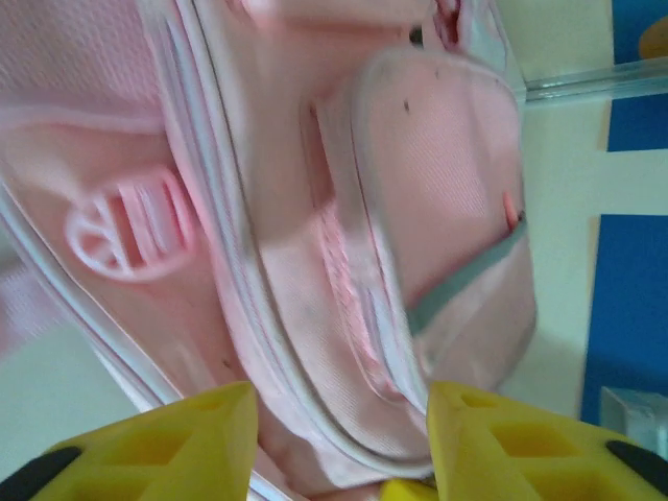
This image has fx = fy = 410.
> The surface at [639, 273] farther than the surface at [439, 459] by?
approx. 21.5 in
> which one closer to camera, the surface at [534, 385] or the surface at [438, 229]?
the surface at [438, 229]
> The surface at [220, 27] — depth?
approx. 4.3 in
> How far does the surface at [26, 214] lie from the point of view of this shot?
approx. 4.0 in
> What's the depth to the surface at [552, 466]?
approx. 2.3 in
